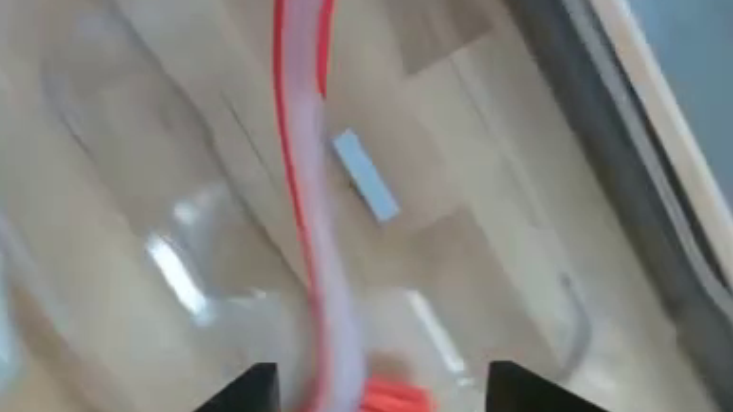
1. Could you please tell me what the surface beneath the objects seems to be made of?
It seems to be made of wood.
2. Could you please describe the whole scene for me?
The photo is a blurry view of a light wooden surface with a patchwork of planks, with clear, shiny plastic-looking items lying on it. A long pale strip with red edges runs down the middle, near a small light blue rectangular piece, and something red is at the bottom. Two dark gripper tips show at the bottom edge, and a dark grey band runs along the right side.
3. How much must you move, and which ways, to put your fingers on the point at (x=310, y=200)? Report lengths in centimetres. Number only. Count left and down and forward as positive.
2.2, -0.1, 15.1
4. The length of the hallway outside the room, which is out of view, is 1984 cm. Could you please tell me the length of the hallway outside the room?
The hallway outside the room is 1984 cm long.
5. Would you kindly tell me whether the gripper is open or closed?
The gripper appears to be open, as there is a wide gap between its two dark tips.
